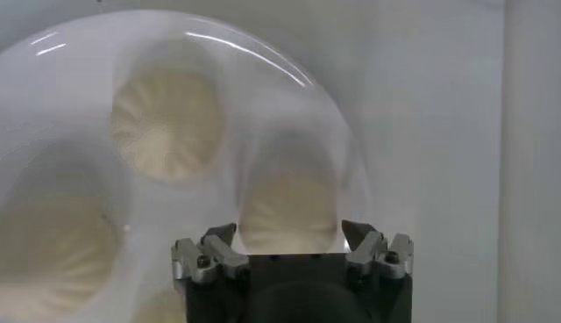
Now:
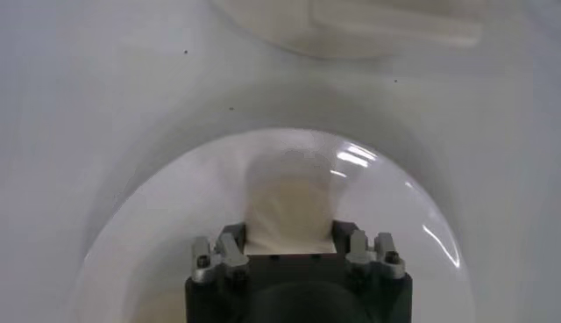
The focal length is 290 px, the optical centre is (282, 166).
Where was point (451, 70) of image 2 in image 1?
out of view
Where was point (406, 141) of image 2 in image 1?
[303, 40]
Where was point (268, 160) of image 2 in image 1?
[143, 50]
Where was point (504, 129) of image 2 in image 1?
[402, 29]
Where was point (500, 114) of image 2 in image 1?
[399, 14]
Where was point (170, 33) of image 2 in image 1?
out of view
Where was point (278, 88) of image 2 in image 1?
out of view
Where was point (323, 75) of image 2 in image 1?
out of view
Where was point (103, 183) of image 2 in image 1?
out of view
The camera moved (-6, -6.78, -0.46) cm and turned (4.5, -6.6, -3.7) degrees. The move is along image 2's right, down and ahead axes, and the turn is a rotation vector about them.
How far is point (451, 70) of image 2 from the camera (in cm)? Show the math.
In image 1: out of view, so can't triangulate
Estimated depth: about 27.7 cm
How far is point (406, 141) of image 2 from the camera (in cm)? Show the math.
In image 1: (303, 40)
Lens distortion: small
Without the rotation = (303, 40) rotated by (-4.5, 6.6, 3.7) degrees = (343, 67)
Disparity in y = 67 - 141 = -74 px
Pixels from centre = 67 - 166 = -99 px
Depth = (focal length * move down - pixels from centre * move ahead) / disparity = (290 * (-6.78) - (-99) * (-0.46)) / (-74) = (-1966.2 - 45.54) / (-74) = -2011.74 / (-74) = 27.2 cm
